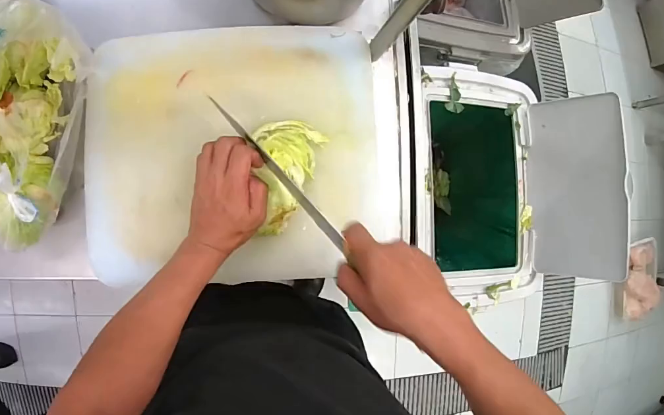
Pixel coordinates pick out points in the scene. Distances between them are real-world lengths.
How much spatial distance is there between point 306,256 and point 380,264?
21.0cm

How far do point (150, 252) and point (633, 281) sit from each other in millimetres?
2055

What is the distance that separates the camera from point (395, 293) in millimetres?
352

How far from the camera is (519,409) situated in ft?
0.98

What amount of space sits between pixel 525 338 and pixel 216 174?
5.352 feet

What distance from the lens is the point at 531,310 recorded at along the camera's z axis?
1.60m

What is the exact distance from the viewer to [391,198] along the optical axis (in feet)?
1.84

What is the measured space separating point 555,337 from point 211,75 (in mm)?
1787

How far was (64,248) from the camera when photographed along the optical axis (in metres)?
0.53

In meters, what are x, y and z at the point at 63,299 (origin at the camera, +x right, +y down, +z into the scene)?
(-1.009, 0.332, 1.261)

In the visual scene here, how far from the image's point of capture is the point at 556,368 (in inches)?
63.61

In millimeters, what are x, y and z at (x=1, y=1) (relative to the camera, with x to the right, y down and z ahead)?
(-443, -306, 368)

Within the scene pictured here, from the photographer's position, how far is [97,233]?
0.47m

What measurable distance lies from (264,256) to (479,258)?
0.60 m

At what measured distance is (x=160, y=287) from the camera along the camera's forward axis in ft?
1.28

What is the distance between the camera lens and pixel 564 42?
1.68m

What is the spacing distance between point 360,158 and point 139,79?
1.043 feet

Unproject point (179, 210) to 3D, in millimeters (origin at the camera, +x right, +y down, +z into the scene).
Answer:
(-193, 2, 493)
